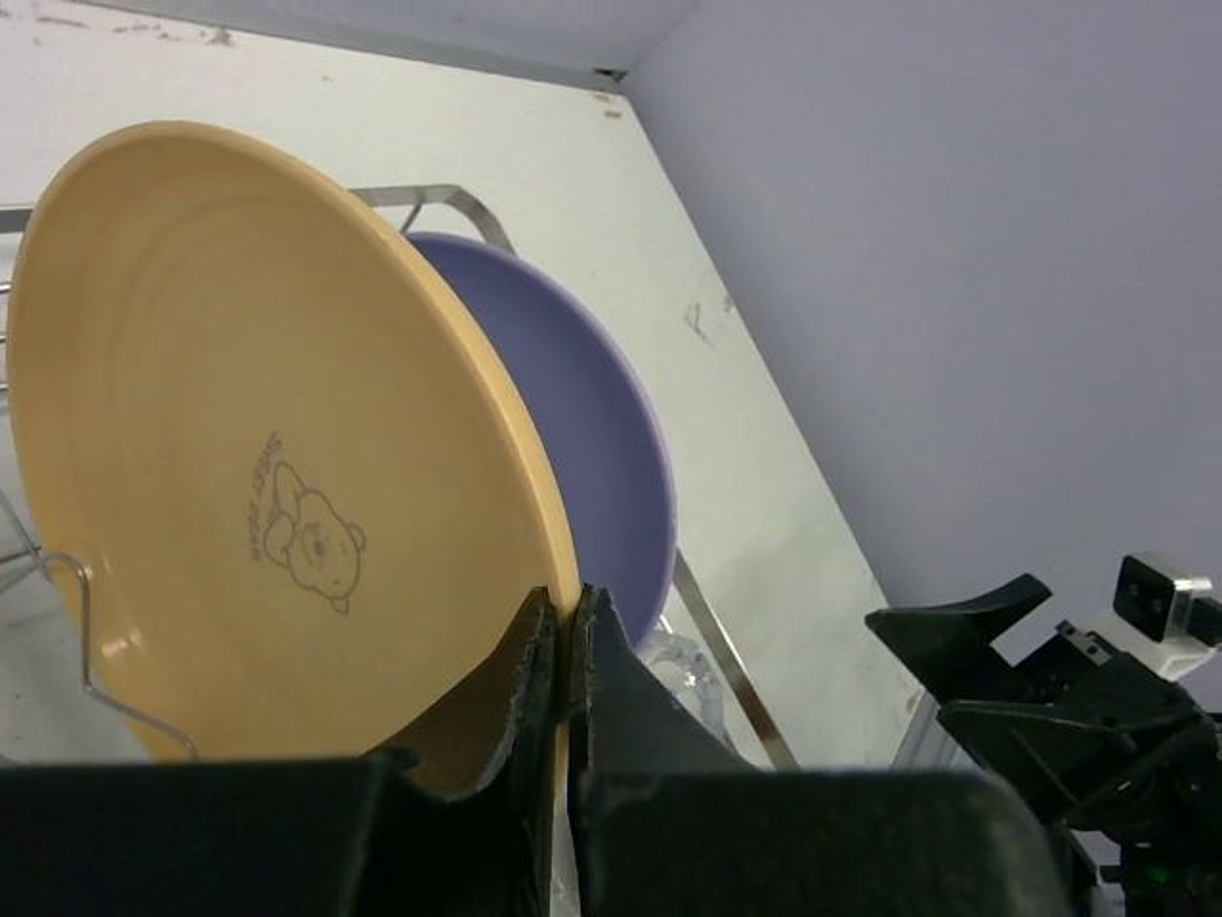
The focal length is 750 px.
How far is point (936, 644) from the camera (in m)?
0.470
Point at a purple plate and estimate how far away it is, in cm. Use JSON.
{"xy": [587, 402], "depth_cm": 26.4}
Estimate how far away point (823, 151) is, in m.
0.750
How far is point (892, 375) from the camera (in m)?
0.774
